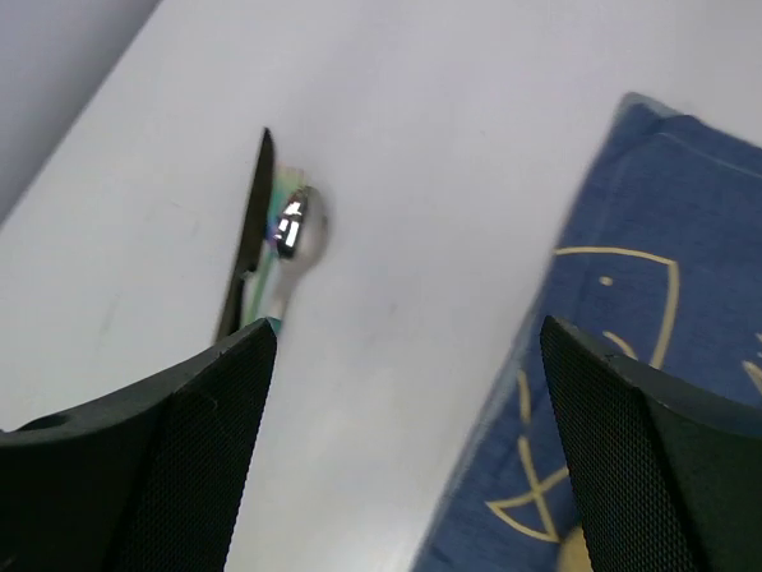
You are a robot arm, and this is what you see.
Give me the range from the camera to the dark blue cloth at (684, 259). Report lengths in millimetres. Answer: 349 mm.
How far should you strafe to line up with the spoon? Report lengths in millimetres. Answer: Left by 77 mm.
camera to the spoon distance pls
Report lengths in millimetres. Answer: 359 mm.
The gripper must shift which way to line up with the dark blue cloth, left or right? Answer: Right.
